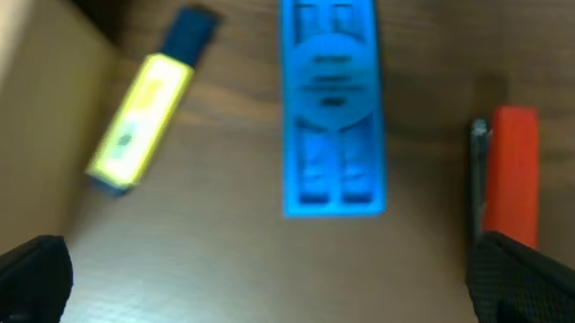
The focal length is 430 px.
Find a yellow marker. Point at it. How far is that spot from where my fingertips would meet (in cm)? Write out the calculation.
Where the fingertips would meet: at (263, 265), depth ≈ 9.5 cm
Yellow marker: at (120, 158), depth ≈ 23.9 cm
Forward = object depth - fingertip depth = 23.9 - 9.5 = 14.4 cm
Right of the fingertips ≈ -8.1 cm
Down from the fingertips ≈ -0.7 cm
Straight-line distance = √(forward² + right² + down²) = √(14.4² + (-8.1)² + (-0.7)²) = 16.5 cm
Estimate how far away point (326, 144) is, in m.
0.241
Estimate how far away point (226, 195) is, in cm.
24.8
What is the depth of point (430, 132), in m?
0.254
